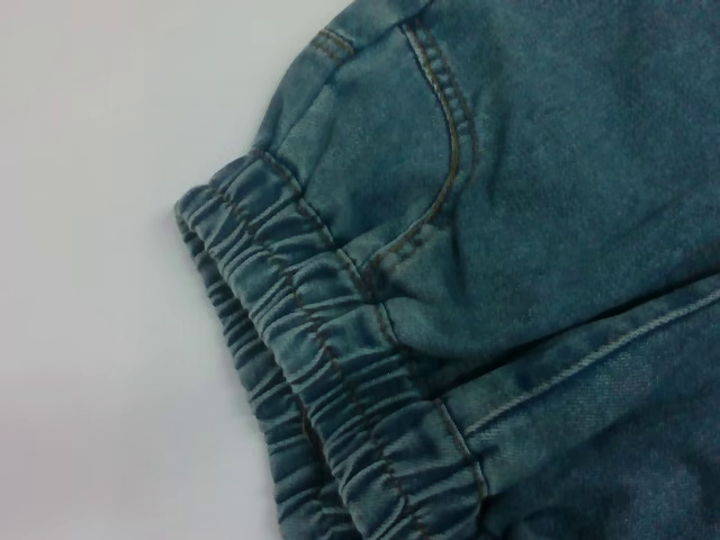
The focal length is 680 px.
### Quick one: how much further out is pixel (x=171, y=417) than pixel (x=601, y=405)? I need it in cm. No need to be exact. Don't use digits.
four centimetres

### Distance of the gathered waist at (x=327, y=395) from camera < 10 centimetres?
no

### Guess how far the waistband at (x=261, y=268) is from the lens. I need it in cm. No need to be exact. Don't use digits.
twenty-five centimetres

